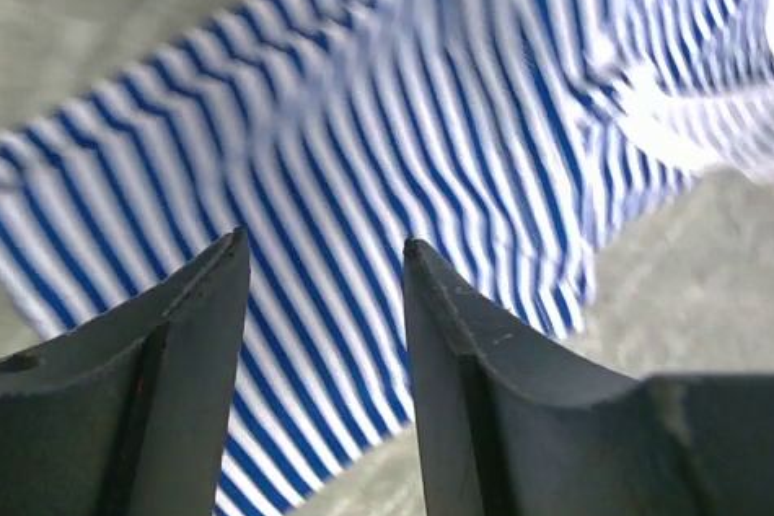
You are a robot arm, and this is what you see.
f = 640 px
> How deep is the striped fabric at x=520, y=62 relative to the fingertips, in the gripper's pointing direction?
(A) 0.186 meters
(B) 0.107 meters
B
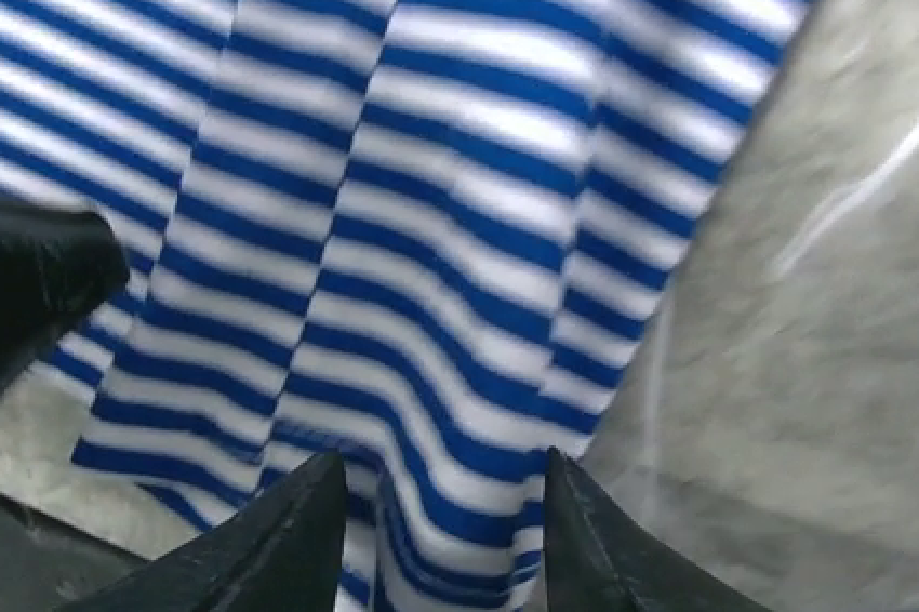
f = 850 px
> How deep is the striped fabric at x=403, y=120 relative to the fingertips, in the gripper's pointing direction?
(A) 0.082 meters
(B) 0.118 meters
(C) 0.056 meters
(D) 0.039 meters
D
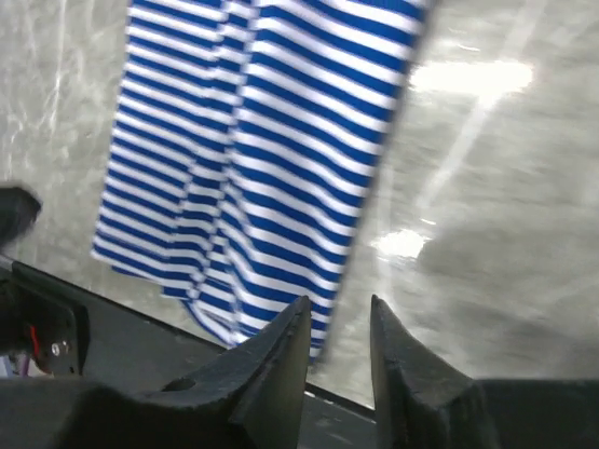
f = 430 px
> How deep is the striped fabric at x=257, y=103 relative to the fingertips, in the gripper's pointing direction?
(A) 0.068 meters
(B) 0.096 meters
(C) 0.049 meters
B
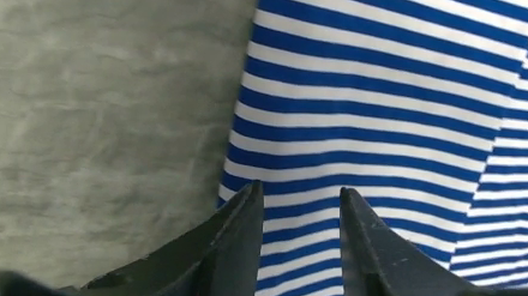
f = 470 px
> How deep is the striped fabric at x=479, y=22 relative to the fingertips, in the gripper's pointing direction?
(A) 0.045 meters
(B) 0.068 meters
B
